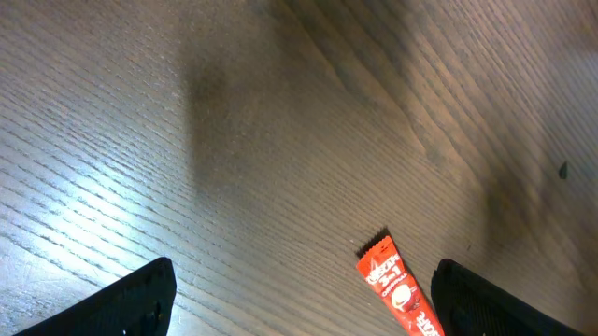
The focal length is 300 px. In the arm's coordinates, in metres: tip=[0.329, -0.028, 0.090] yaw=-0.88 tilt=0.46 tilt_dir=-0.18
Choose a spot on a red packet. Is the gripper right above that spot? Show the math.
Red packet: at (380, 267)
Going straight down, the gripper lands at: (242, 196)
Offset right in the image ≈ 0.105 m
Offset up in the image ≈ -0.065 m
Image right, in the arm's axes = (cos(yaw), sin(yaw)) = (cos(-0.88), sin(-0.88)) = (0.637, -0.771)
Image up, in the arm's axes = (-sin(yaw), cos(yaw)) = (0.771, 0.637)
Move = offset right × image right + offset up × image up = 0.105 × (0.637, -0.771) + (-0.065) × (0.771, 0.637) = (0.017, -0.122) m
New position = tip + move = (0.329, -0.028) + (0.017, -0.122) = (0.346, -0.150) m
Distance to move = √(0.017² + (-0.122)²) = 0.123 m
Lined up (within 0.02 m)? 0.123 ≥ 0.02, so no
